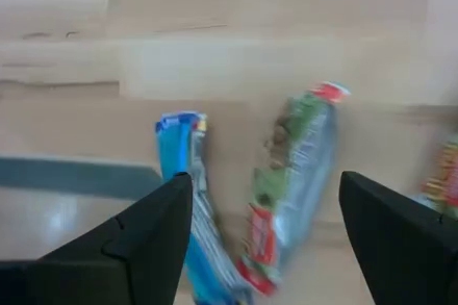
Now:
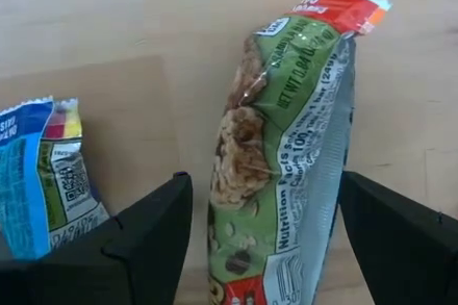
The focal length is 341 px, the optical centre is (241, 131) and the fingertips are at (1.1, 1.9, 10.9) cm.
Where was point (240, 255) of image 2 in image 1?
[264, 196]
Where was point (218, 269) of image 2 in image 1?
[251, 198]
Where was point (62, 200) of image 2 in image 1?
[192, 156]
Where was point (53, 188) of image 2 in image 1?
[190, 150]
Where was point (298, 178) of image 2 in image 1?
[299, 166]
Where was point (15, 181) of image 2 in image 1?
[175, 144]
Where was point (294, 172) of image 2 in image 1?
[298, 164]
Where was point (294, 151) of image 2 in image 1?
[299, 153]
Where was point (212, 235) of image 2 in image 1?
[254, 183]
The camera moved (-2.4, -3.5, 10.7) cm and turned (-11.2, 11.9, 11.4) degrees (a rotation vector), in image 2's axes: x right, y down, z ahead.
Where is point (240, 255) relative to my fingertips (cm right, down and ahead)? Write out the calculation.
In image 1: (264, 196)
Lens distortion: small
With the camera's turn undone = (264, 196) rotated by (11.2, -11.9, -11.4) degrees = (199, 130)
Parallax in y = 130 - 255 = -125 px
Pixels from centre = 130 - 131 = -1 px
Depth = (focal length * move down - pixels from centre * move ahead) / parallax = (341 * (-3.5) - (-1) * 10.7) / (-125) = (-1193.5 - (-10.7)) / (-125) = -1182.8 / (-125) = 9.5 cm
Right of the camera = (x - centre x) * depth / focal length = (240 - 241) * 9.5 / 341 = 0.0 cm
Down from the camera = (y - centre y) * depth / focal length = (255 - 131) * 9.5 / 341 = 3.5 cm
Offset = (right, down, depth) - fingertips = (0.0, 3.5, 9.5) - (1.1, 1.9, 10.9) = (-1.1, 1.6, -1.4) cm
Between the fingers? yes
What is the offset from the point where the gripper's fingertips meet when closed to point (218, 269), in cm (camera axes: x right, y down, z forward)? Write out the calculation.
In image 1: (251, 198)
Lens distortion: small
With the camera's turn undone = (251, 198) rotated by (11.2, -11.9, -11.4) degrees = (187, 135)
Parallax in y = 135 - 269 = -134 px
Pixels from centre = 135 - 131 = 4 px
Depth = (focal length * move down - pixels from centre * move ahead) / parallax = (341 * (-3.5) - 4 * 10.7) / (-134) = (-1193.5 - 42.8) / (-134) = -1236.3 / (-134) = 9.2 cm
Right of the camera = (x - centre x) * depth / focal length = (218 - 241) * 9.2 / 341 = -0.6 cm
Down from the camera = (y - centre y) * depth / focal length = (269 - 131) * 9.2 / 341 = 3.7 cm
Offset = (right, down, depth) - fingertips = (-0.6, 3.7, 9.2) - (1.1, 1.9, 10.9) = (-1.7, 1.8, -1.7) cm
Between the fingers? maybe
